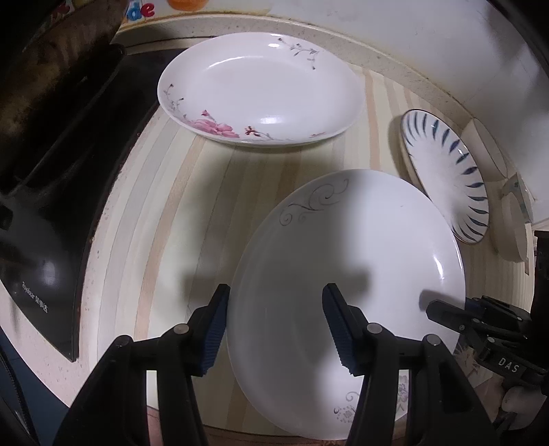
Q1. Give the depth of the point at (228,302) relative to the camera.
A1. 10.3 centimetres

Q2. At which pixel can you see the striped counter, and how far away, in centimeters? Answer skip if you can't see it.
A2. (165,206), 15.4 centimetres

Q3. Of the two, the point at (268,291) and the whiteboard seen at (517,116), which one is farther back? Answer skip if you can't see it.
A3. skip

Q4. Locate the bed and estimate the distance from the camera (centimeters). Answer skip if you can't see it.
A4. skip

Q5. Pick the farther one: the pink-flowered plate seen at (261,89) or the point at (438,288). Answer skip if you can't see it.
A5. The pink-flowered plate seen at (261,89)

